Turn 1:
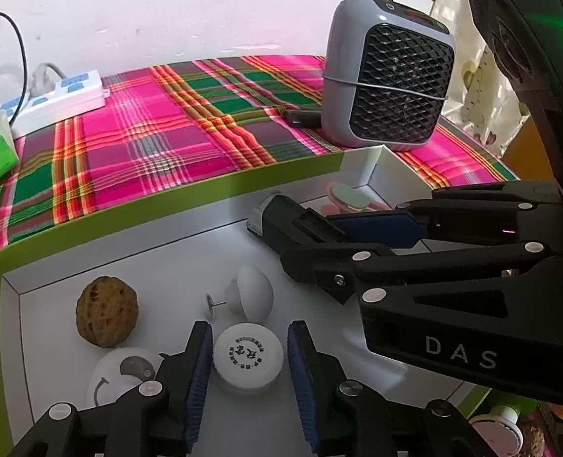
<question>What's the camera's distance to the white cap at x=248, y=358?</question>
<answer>Approx. 10.2 cm.</answer>
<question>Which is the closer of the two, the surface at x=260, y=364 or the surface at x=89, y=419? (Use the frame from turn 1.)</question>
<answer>The surface at x=89, y=419.</answer>
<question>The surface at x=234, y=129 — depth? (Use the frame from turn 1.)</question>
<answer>Approx. 24.9 cm.</answer>
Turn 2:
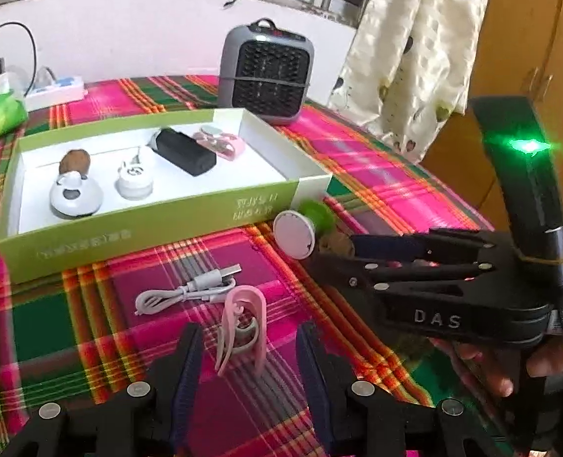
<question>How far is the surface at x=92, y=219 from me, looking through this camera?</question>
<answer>Approx. 14.0 cm.</answer>
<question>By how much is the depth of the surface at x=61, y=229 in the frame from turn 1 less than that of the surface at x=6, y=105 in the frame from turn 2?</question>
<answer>12.3 cm.</answer>
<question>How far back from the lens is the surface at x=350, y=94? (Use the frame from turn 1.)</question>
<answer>Approx. 21.0 cm.</answer>
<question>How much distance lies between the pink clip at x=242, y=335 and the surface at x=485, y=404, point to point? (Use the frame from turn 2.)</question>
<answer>Approx. 17.7 cm.</answer>
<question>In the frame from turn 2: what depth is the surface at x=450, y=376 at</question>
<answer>Approx. 16.5 cm.</answer>
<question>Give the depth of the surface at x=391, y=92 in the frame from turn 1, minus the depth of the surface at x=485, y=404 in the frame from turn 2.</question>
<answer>6.1 cm.</answer>
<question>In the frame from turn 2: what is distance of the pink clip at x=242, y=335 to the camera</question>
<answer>Approx. 14.4 cm.</answer>
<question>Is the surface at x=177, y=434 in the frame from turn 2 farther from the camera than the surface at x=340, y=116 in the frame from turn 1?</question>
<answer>No.</answer>
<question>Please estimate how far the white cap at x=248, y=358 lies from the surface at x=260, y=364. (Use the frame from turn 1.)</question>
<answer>Approx. 0.5 cm.</answer>
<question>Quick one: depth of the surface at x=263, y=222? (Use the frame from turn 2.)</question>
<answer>Approx. 23.2 cm.</answer>
